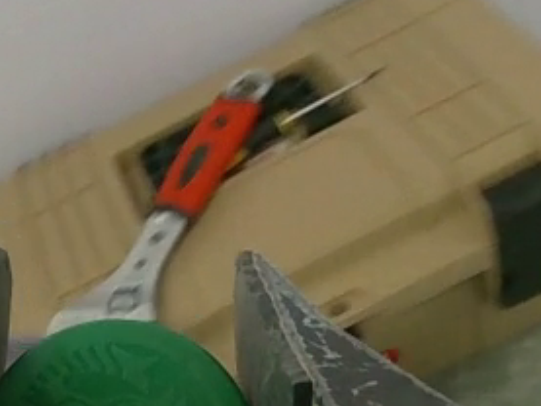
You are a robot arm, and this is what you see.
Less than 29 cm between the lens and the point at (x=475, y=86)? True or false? False
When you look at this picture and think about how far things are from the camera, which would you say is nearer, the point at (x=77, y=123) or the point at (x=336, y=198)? The point at (x=336, y=198)
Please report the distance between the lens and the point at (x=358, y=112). 58.7 cm
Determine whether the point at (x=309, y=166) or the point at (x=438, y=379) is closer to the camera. The point at (x=309, y=166)
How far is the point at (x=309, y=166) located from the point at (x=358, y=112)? 5.7 cm
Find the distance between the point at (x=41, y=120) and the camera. 63.9 cm
